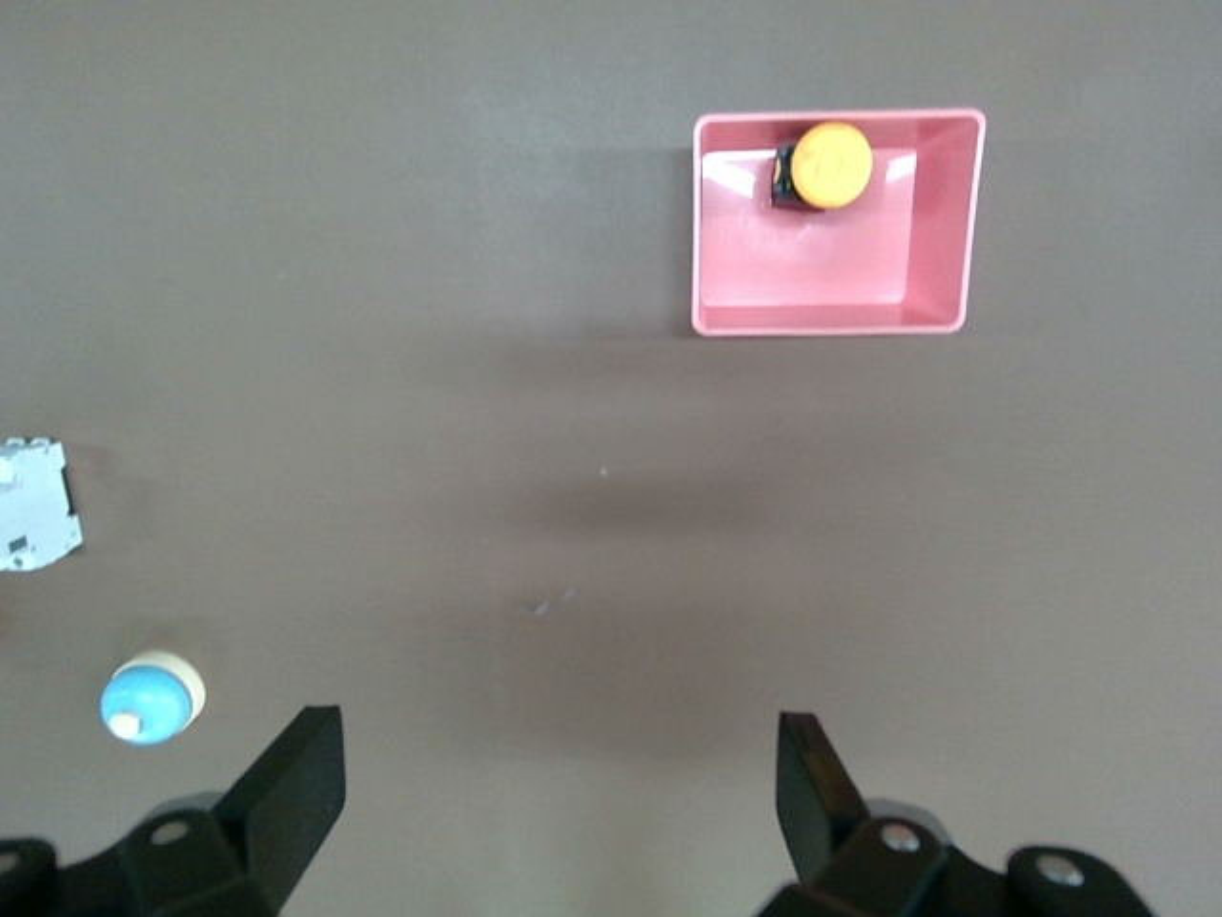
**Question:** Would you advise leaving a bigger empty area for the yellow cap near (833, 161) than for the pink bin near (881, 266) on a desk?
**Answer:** no

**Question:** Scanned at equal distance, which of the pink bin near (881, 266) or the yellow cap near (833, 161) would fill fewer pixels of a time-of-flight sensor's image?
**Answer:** the yellow cap

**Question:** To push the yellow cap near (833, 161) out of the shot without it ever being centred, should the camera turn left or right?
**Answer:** left

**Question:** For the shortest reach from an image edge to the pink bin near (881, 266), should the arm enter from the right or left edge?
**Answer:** right

